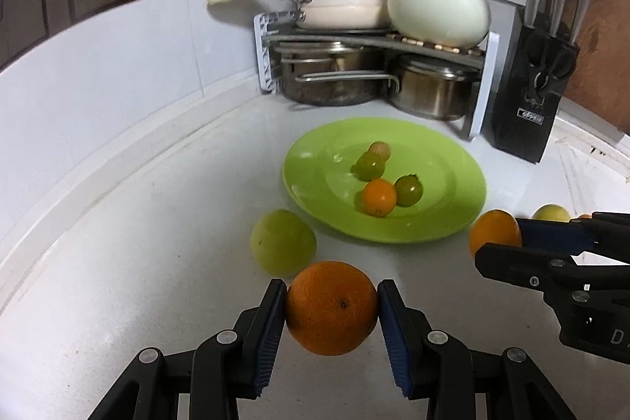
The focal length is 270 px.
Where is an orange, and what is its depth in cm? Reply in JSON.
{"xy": [330, 300], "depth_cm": 10.0}
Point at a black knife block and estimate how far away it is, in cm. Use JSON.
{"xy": [540, 66], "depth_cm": 23.2}
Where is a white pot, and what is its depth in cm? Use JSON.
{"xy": [436, 0], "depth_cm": 24.4}
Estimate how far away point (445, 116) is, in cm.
40.3
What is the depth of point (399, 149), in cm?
32.9
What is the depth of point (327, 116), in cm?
41.2
